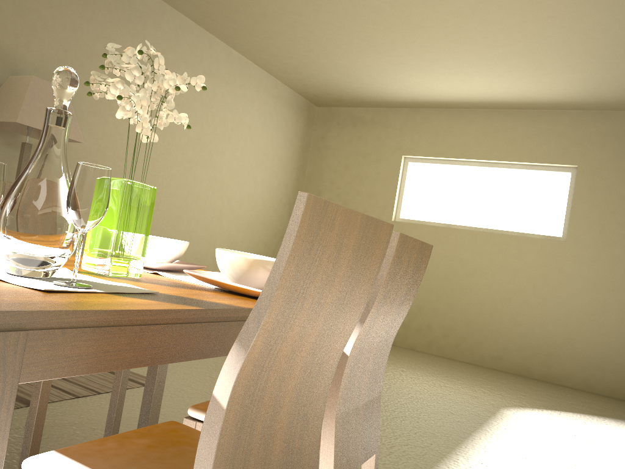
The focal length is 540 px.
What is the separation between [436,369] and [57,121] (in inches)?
197

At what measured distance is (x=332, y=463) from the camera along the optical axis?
4.26 feet

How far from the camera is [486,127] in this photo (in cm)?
644

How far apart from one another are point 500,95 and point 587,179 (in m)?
1.30

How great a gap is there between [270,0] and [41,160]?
13.0 ft

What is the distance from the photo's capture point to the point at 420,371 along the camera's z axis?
522 centimetres

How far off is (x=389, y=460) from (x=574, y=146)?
464 centimetres

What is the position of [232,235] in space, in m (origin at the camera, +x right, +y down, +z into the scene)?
(-0.92, 0.01, 6.28)

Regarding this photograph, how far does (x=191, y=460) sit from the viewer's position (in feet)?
3.51

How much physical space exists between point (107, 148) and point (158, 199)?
2.47 ft

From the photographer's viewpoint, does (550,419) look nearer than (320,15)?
Yes

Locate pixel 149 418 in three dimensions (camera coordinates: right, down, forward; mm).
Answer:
(-690, 778, 2289)

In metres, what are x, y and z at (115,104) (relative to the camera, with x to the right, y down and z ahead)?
(-1.69, -1.12, 4.64)

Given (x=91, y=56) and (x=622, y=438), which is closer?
(x=622, y=438)

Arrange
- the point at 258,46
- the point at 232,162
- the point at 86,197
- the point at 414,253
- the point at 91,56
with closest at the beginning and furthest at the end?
the point at 86,197, the point at 414,253, the point at 91,56, the point at 258,46, the point at 232,162

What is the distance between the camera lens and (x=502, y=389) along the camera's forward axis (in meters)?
4.98

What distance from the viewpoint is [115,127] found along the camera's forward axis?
4.66 metres

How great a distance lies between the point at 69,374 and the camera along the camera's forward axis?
0.81 m

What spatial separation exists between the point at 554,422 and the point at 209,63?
4542 mm

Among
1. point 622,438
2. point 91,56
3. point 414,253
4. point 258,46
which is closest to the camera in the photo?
point 414,253

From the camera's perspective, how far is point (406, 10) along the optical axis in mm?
4348

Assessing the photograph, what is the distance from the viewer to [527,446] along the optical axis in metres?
3.30

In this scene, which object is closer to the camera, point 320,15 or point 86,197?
point 86,197
